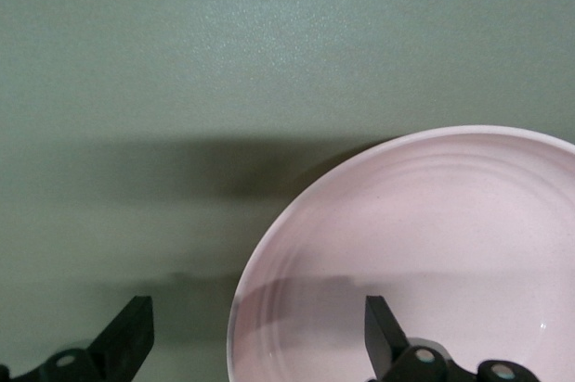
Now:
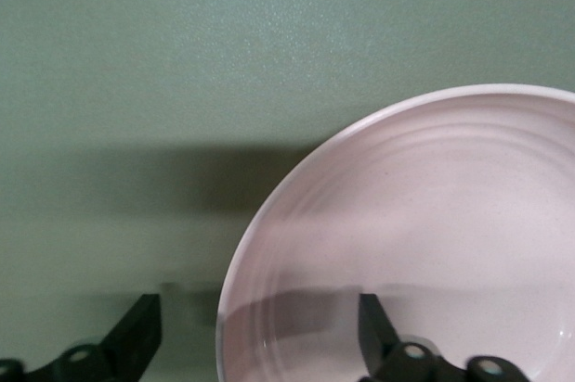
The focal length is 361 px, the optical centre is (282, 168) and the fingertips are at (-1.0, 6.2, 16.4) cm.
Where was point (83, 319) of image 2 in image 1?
[86, 307]
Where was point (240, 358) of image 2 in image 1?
[247, 336]
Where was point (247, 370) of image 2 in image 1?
[253, 348]
